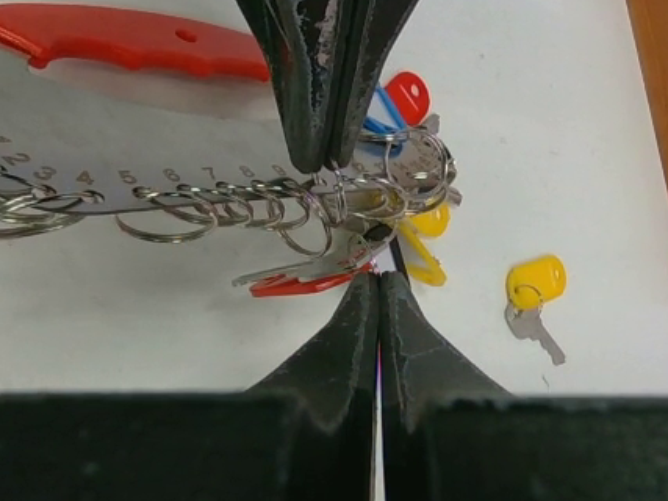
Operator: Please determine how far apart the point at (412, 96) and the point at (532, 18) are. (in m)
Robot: 0.115 m
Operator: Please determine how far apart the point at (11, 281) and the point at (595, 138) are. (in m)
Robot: 0.309 m
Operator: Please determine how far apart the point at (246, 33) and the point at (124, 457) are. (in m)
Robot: 0.201 m
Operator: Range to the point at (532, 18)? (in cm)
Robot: 32.1 cm
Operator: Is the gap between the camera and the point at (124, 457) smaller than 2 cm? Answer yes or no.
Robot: no
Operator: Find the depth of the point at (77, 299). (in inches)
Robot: 7.1 in
